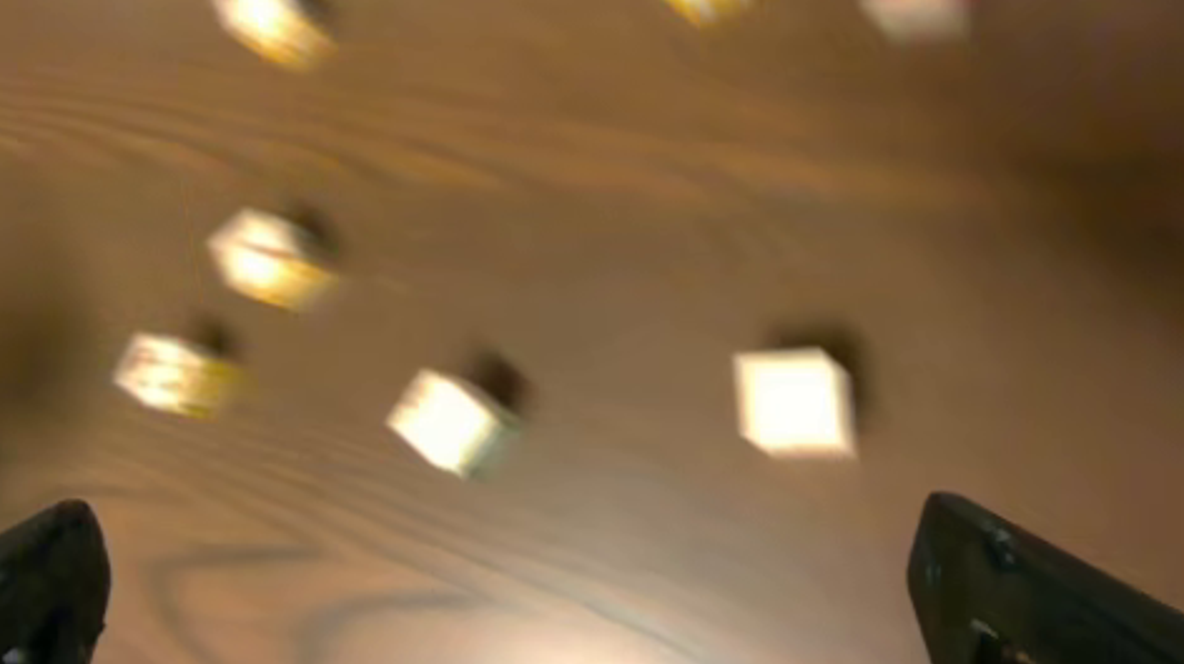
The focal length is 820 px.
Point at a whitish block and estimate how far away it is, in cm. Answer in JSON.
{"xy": [791, 382], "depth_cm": 28.2}
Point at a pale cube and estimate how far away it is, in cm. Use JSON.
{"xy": [174, 374], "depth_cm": 40.4}
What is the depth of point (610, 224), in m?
0.35
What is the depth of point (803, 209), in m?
0.32
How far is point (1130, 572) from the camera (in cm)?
25.1
